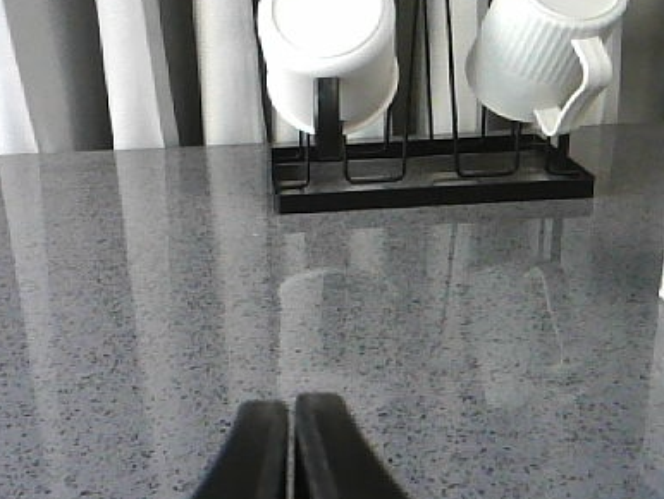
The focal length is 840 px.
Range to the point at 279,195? about 22.8 inches
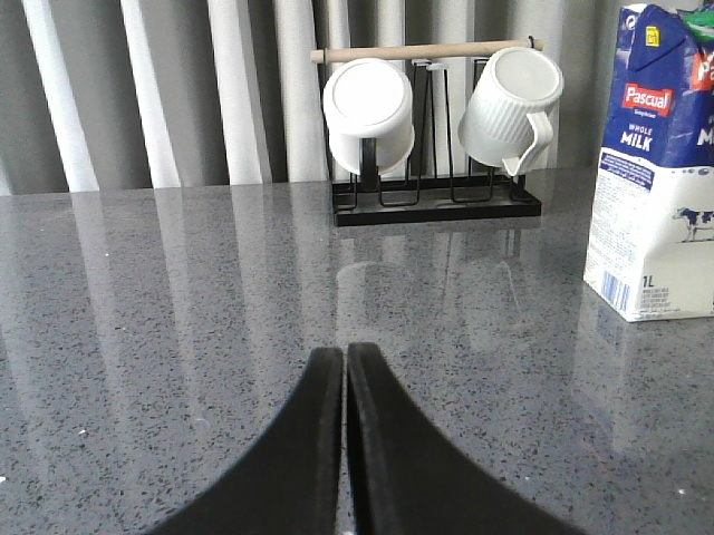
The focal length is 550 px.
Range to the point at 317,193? about 27.8 inches
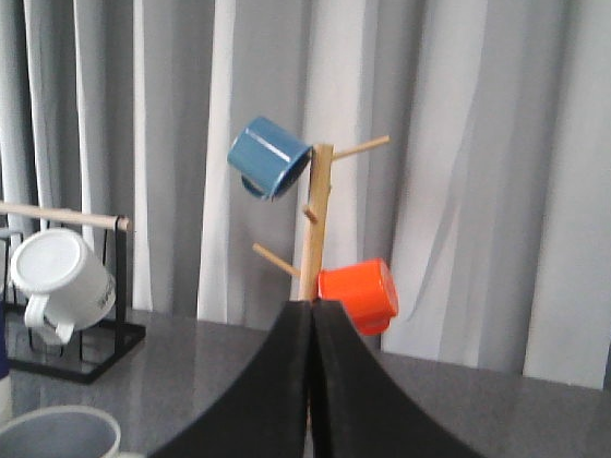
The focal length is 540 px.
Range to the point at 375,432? about 2.7 inches
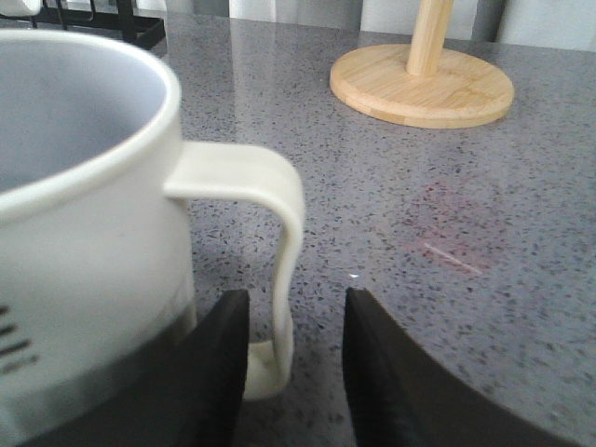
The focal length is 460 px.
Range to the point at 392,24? about 17.6 inches
